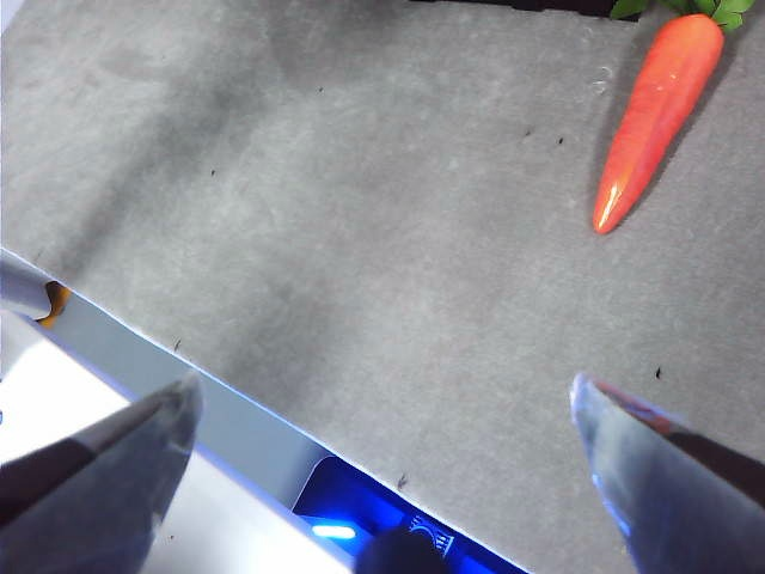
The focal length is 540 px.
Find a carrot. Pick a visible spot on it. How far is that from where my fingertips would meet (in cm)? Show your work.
Where the fingertips would meet: pixel (391, 389), depth ≈ 13.4 cm
Carrot: pixel (684, 54), depth ≈ 31.5 cm
Ahead = object depth − fingertip depth = 31.5 − 13.4 = 18.1 cm
Right of the fingertips ≈ 17.0 cm
Down from the fingertips ≈ -16.1 cm
Total distance = √(ahead² + right² + down²) = √(18.1² + 17.0² + (-16.1)²) = 29.6 cm
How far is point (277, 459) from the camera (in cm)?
116.4
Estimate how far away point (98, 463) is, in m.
0.088
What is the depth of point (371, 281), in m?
0.386
